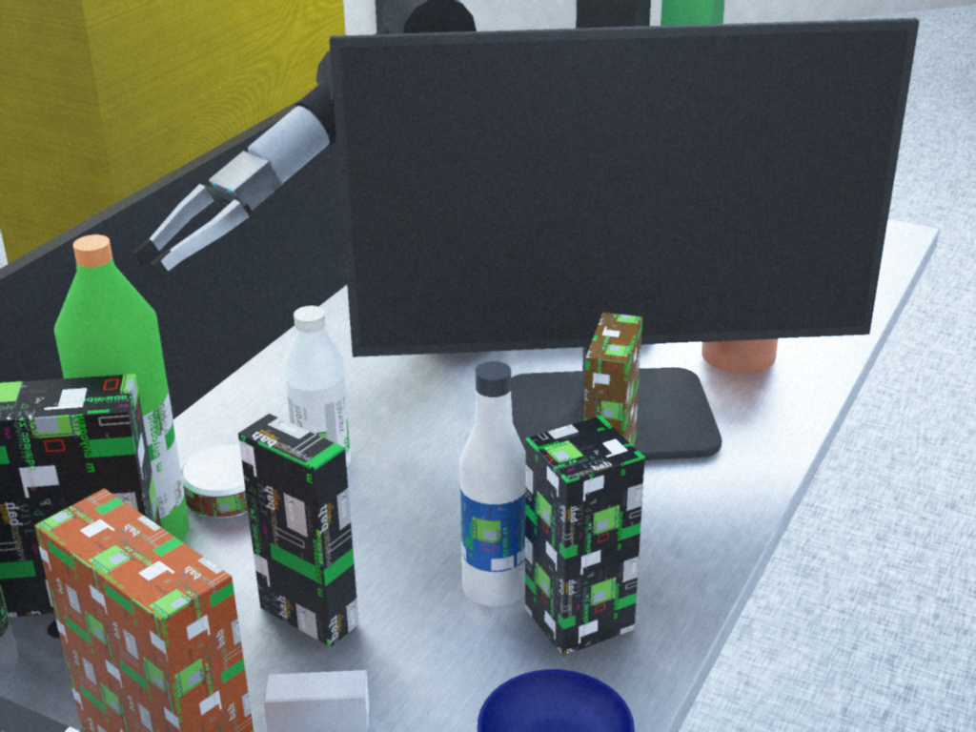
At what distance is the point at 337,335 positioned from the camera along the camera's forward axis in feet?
5.390

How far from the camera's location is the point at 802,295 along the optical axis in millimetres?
1415

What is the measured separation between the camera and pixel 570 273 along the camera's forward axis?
1383mm

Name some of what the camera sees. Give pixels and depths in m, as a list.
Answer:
- box (300,527): 1.128 m

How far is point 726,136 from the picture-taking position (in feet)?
4.319

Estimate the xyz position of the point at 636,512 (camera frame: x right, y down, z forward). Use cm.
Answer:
(12.3, 12.1, 112.5)

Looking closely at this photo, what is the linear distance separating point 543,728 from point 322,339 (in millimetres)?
449

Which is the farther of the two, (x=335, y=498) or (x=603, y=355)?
(x=603, y=355)

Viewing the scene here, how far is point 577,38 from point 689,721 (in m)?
1.073

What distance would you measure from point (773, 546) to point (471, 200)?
0.447 m

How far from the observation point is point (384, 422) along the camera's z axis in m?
1.479

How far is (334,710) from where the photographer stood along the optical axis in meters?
1.081

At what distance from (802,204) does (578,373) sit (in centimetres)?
32.8

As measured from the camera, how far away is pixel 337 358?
1.347 meters

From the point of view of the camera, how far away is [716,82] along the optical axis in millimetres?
1287

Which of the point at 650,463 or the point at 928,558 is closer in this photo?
the point at 650,463

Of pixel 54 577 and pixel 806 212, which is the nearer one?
pixel 54 577

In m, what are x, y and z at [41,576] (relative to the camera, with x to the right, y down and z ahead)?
(-0.393, 0.185, 1.197)
